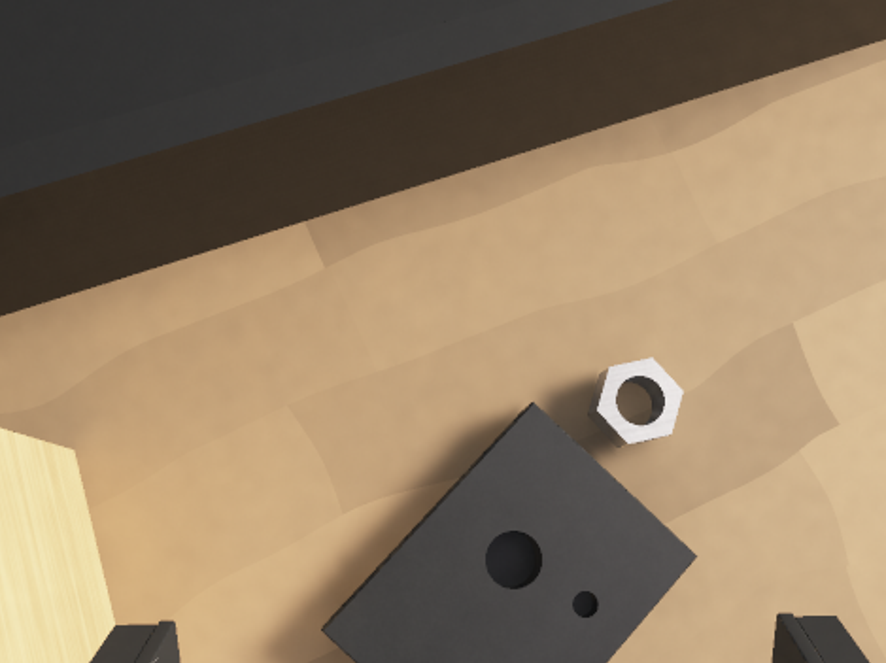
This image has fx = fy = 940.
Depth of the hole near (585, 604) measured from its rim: 0.2 inches
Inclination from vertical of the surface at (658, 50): 0 deg
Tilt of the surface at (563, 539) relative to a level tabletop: 0 deg
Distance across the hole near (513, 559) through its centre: 0.5 inches
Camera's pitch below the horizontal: 77 deg
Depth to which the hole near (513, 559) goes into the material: 0.4 inches
